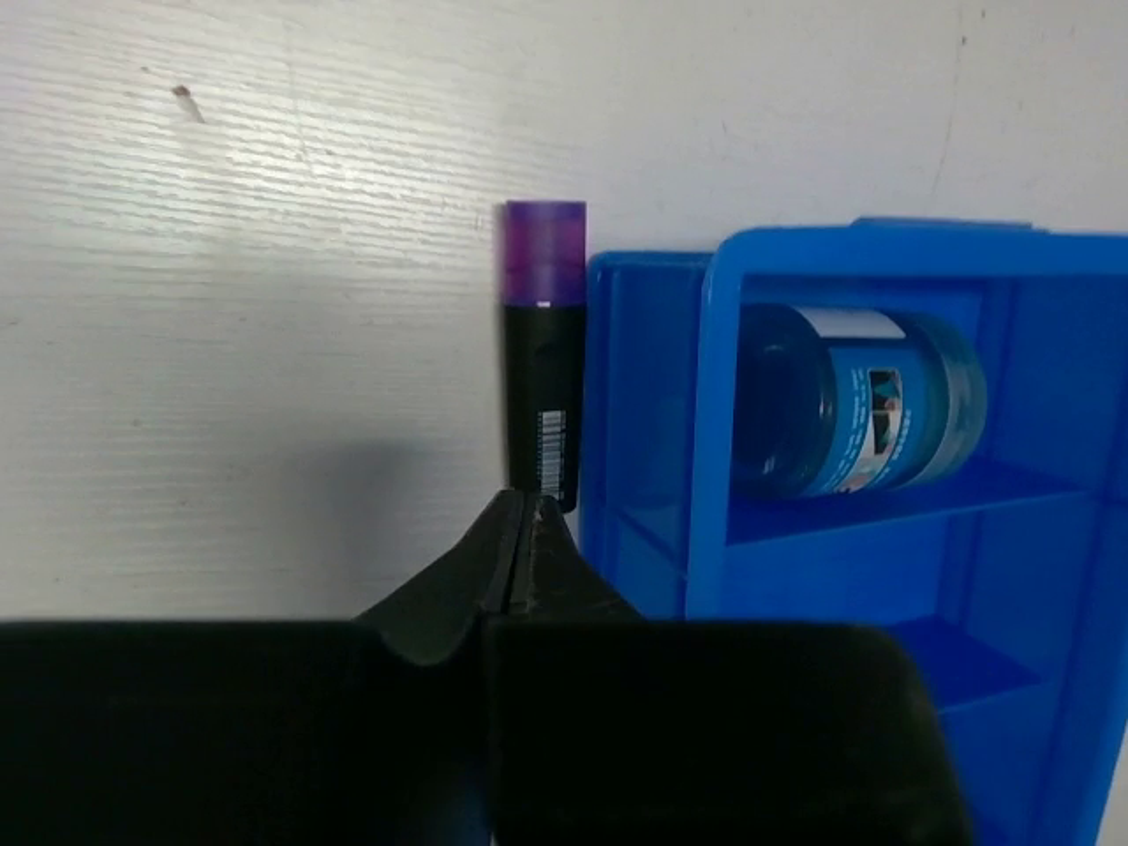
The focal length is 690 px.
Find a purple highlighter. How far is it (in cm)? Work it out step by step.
Position in the image: (547, 233)
Opposite edges: (504, 356), (582, 356)
Size in the image = 582 - 504 = 78 px
Physical size ≈ 2.6 cm
Distance from the camera = focal length · physical size / size in the image = 690 · 2.6 / 78 = 23.0 cm
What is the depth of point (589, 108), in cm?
22.5
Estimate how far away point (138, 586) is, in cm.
21.1
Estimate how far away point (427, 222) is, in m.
0.216
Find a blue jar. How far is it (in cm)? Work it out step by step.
Position in the image: (855, 400)
Opposite edges: (856, 490), (866, 311)
Size in the image = √((866 - 856)² + (490 - 311)²) = 179 px
Physical size ≈ 5.7 cm
Distance from the camera = focal length · physical size / size in the image = 690 · 5.7 / 179 = 22.0 cm
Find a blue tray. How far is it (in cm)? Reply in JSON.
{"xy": [996, 580], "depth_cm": 29.7}
